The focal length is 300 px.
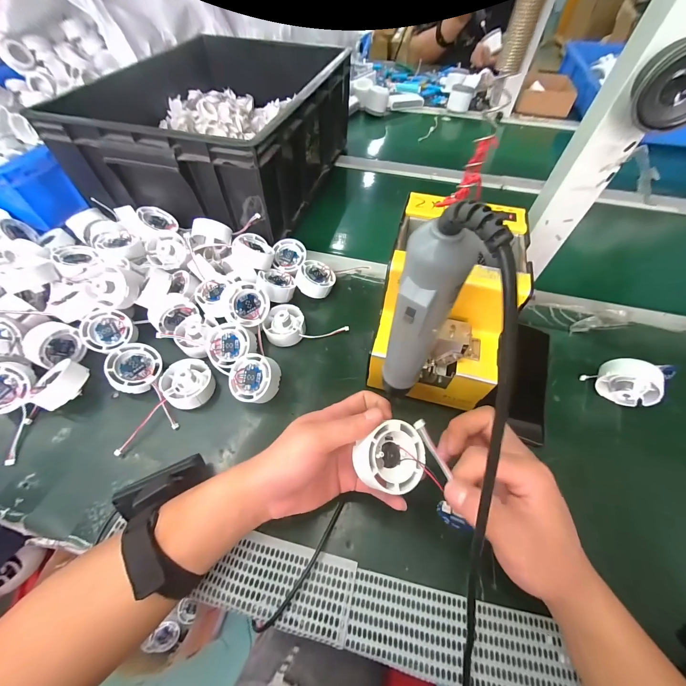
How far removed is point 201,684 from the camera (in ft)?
2.633

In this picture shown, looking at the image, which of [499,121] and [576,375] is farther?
[499,121]

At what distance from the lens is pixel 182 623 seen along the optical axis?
2.109ft

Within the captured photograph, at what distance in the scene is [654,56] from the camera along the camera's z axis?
0.220m

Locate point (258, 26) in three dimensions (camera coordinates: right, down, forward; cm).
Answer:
(-20.2, -75.6, 72.0)

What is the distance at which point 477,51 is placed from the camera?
0.992 meters

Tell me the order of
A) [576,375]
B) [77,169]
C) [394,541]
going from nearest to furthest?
1. [394,541]
2. [576,375]
3. [77,169]

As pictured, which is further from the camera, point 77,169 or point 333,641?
point 77,169

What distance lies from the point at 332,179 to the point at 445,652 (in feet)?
2.466

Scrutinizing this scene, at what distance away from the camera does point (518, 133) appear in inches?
32.64

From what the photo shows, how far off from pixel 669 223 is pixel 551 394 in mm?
1537

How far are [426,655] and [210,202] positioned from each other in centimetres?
57.7

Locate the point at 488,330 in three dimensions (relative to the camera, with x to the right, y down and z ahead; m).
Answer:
(0.148, -0.012, 0.306)

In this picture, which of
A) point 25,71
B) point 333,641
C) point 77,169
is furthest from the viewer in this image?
point 25,71

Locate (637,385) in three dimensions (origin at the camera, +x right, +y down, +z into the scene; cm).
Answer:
(32.3, 4.6, 33.1)

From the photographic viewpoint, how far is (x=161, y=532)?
22.2 centimetres

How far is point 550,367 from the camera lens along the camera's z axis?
0.378 metres

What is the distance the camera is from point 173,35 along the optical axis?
617 millimetres

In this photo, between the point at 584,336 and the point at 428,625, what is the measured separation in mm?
379

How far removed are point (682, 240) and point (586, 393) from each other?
145.9 cm

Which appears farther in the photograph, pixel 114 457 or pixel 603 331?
pixel 603 331

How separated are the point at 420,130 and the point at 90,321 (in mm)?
973

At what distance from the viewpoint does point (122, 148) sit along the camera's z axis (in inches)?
15.92
